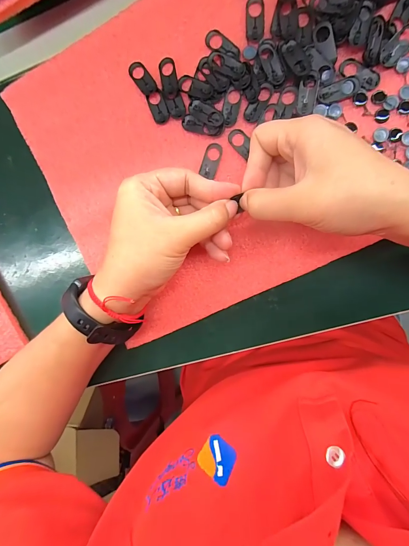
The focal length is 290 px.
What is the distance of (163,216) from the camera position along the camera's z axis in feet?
0.639

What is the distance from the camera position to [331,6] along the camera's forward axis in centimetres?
21.3

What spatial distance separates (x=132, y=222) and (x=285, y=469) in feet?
0.608

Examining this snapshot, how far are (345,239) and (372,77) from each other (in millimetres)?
124

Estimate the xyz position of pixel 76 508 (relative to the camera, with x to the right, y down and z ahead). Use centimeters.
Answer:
(-9.5, 17.4, 21.9)

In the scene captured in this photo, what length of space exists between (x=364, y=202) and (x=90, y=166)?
0.730ft

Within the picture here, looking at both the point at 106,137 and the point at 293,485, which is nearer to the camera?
the point at 293,485

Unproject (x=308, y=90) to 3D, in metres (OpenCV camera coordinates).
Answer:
(0.082, -0.143, 0.226)

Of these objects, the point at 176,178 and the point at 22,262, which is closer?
the point at 176,178

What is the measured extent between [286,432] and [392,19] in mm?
310

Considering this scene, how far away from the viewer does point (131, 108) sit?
9.81 inches

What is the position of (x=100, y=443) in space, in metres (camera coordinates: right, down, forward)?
(-0.190, 0.310, 0.537)

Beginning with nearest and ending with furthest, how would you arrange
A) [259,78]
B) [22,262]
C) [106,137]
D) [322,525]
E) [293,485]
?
1. [322,525]
2. [293,485]
3. [259,78]
4. [106,137]
5. [22,262]

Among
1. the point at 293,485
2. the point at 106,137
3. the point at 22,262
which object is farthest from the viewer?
the point at 22,262

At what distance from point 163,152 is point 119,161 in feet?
0.132

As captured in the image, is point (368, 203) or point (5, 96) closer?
point (368, 203)

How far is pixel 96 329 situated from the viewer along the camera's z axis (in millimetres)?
206

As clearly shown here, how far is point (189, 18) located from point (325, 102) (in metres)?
0.130

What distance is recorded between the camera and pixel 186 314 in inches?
10.22

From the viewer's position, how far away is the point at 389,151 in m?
0.224

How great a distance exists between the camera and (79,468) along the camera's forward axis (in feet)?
1.675

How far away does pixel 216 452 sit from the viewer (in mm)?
202

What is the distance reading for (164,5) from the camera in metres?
0.235
